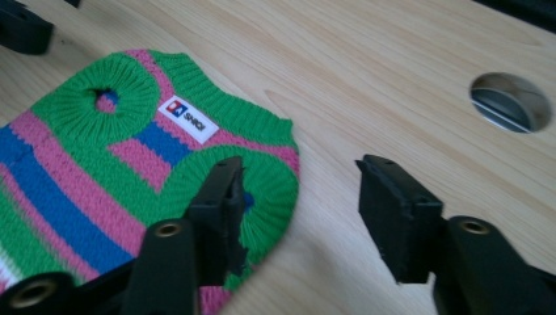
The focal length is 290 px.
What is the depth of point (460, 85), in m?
0.19
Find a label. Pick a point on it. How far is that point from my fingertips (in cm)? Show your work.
Where the fingertips would meet: pixel (300, 173), depth ≈ 11.2 cm
Label: pixel (182, 113), depth ≈ 17.0 cm
Forward = object depth − fingertip depth = 17.0 − 11.2 = 5.8 cm
Right of the fingertips ≈ -6.5 cm
Down from the fingertips ≈ -3.3 cm
Total distance = √(forward² + right² + down²) = √(5.8² + (-6.5)² + (-3.3)²) = 9.3 cm
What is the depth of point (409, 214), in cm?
6.9
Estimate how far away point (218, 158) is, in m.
0.16
